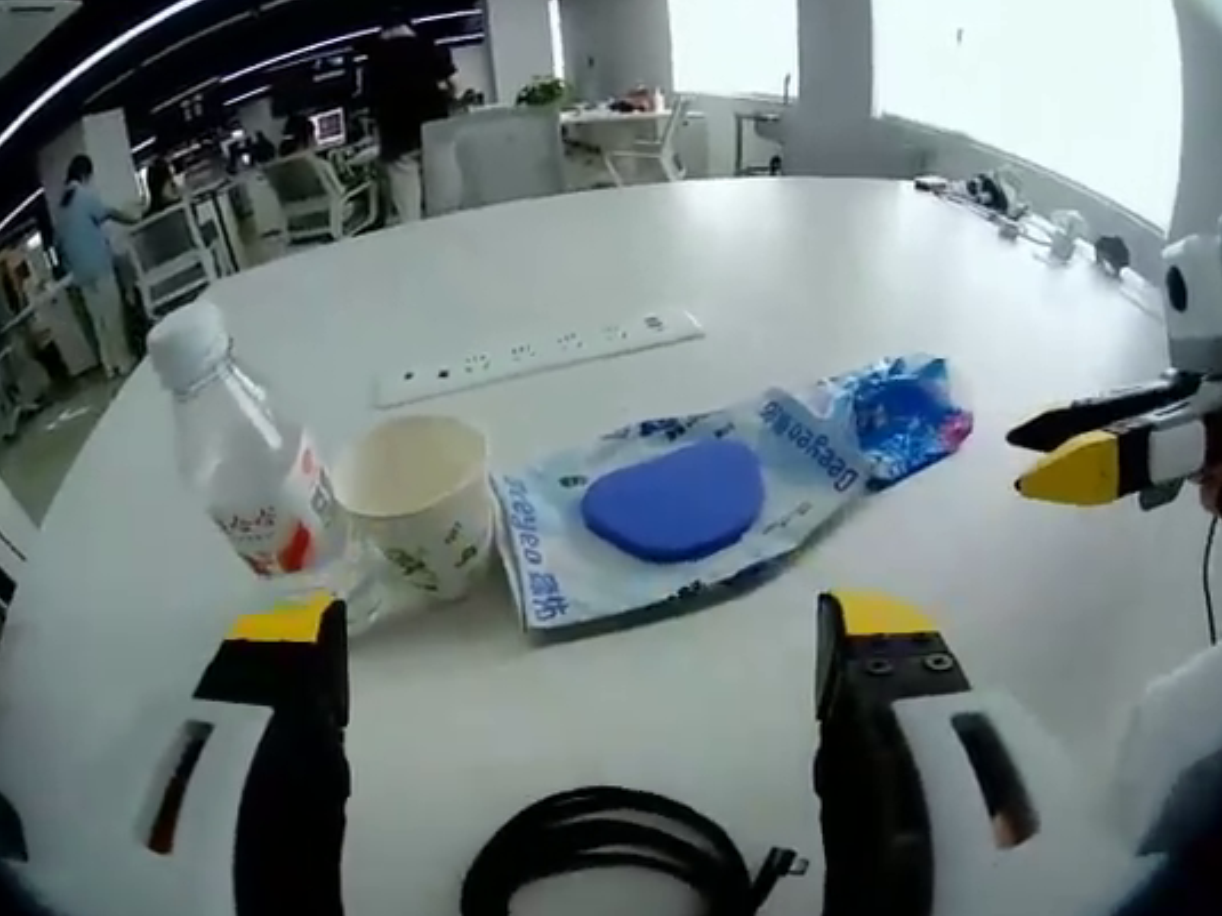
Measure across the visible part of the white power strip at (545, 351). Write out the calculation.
True size ≈ 29.8 cm
Edge pixels: (377, 389), (693, 318)
Size in pixels = sqrt((693 - 377)^2 + (389 - 318)^2) = 324 px
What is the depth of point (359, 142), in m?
2.719
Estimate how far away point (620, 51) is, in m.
4.241
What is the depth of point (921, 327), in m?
0.418
